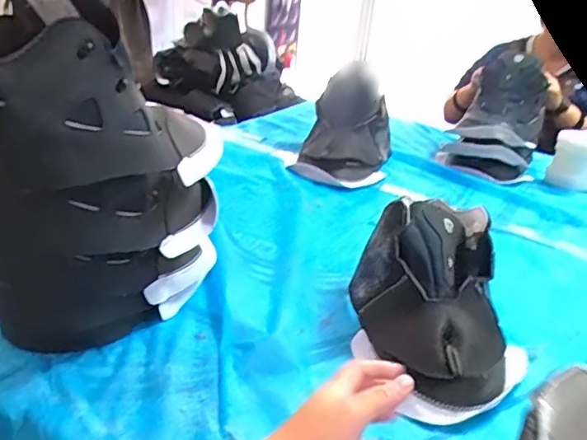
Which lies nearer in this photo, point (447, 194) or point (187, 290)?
point (187, 290)

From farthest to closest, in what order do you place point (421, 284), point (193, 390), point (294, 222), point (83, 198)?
point (294, 222), point (421, 284), point (193, 390), point (83, 198)

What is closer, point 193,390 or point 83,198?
point 83,198

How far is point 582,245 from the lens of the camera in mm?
973

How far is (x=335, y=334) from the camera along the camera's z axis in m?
0.688

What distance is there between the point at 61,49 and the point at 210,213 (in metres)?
0.266

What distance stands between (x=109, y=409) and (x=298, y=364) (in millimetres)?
203

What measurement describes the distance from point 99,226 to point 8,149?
0.111 m

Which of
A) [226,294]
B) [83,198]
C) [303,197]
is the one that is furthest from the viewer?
[303,197]

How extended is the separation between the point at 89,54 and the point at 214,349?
34.2 centimetres

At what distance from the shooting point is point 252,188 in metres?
1.018

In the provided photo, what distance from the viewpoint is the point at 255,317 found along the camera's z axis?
66.6 cm

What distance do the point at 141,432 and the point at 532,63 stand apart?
112.1cm

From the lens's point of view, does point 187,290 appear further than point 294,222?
No

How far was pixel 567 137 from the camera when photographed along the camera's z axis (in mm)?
1169

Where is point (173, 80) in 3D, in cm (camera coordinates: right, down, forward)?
(-47.5, -55.3, 219.7)

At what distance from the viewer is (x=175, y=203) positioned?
641 mm

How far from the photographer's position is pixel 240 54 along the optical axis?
91.68 inches

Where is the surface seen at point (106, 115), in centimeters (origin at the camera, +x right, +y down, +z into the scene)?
(-16.5, -9.2, 49.0)

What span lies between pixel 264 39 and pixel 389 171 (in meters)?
1.564

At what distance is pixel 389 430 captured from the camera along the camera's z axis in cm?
54.6

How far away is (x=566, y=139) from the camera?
1.167 metres

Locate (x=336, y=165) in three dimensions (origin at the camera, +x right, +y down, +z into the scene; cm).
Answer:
(8.9, -11.2, 113.7)
